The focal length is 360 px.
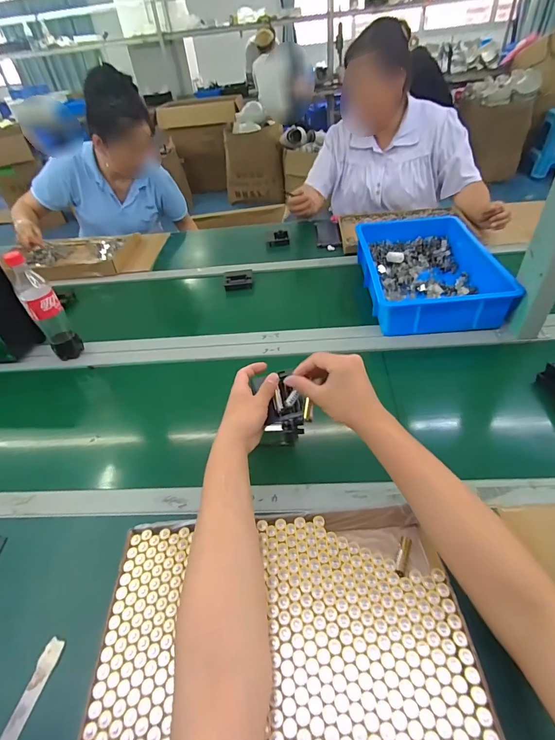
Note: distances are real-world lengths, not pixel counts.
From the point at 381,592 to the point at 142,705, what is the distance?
0.855 feet

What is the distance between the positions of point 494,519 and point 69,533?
57.1 cm

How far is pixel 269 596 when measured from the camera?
1.327 feet

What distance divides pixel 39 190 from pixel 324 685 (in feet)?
5.401

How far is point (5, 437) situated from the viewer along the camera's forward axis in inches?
41.57

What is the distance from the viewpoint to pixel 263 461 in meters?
0.717

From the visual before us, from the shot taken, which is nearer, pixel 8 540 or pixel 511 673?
pixel 511 673

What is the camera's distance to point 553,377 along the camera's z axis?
635mm

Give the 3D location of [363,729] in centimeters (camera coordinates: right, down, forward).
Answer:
(7.6, 32.0, 32.3)

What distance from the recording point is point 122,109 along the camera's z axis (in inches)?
45.05

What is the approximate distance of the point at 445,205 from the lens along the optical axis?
4.333ft

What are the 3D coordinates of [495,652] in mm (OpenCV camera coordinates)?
(220, 286, 367)

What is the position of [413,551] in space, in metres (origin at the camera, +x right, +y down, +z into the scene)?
(0.176, 0.235, 0.470)

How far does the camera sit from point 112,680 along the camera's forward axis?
1.195ft

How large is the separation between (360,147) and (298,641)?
4.675ft

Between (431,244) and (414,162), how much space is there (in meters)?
0.410

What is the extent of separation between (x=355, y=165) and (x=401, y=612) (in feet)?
4.493

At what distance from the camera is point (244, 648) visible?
0.328 m

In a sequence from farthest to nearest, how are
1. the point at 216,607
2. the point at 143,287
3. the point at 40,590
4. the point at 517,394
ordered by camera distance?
the point at 143,287 > the point at 517,394 > the point at 40,590 > the point at 216,607

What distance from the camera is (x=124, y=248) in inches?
47.43

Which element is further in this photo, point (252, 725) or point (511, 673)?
point (511, 673)

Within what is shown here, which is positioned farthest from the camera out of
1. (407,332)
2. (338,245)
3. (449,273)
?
(338,245)

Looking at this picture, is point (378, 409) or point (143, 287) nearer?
point (378, 409)
